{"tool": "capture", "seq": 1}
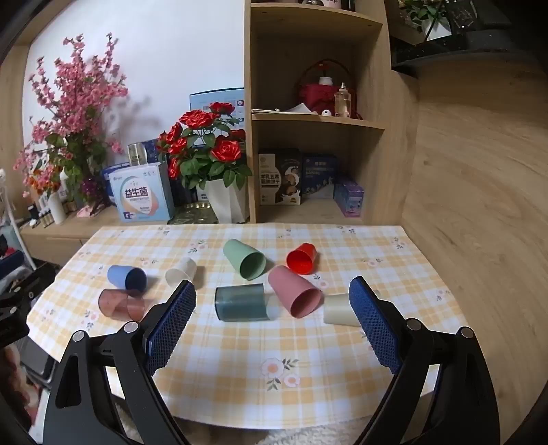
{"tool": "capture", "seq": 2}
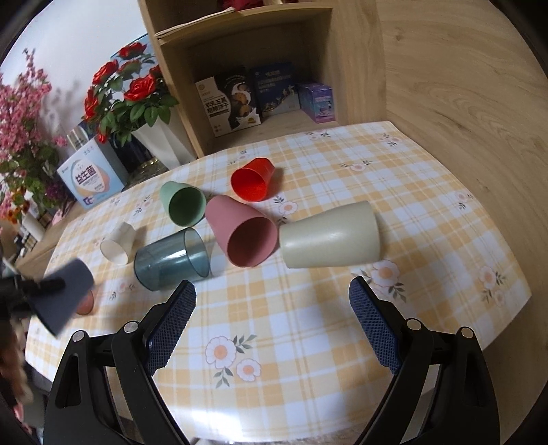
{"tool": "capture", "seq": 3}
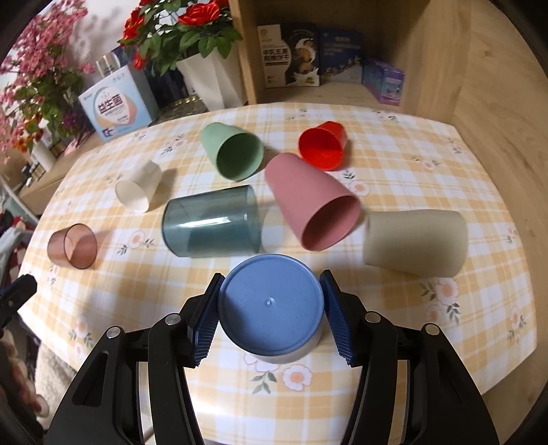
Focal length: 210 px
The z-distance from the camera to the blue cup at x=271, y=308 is 9.6 cm.
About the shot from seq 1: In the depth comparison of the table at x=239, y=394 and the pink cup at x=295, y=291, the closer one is the table.
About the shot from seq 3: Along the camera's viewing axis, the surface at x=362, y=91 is 52.4 cm out.
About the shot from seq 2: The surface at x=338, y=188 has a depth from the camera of 34.2 cm.
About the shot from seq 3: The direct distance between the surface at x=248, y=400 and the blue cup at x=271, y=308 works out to 13.0 cm.
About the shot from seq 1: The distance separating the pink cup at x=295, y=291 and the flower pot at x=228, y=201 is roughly 41.8 cm.
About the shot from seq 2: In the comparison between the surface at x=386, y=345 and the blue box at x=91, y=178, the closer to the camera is the surface at x=386, y=345.
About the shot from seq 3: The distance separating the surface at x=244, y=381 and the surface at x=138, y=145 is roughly 53.3 cm.
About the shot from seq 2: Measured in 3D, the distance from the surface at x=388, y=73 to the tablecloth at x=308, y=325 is 60.2 cm.
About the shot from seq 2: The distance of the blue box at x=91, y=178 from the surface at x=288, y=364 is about 85.2 cm.
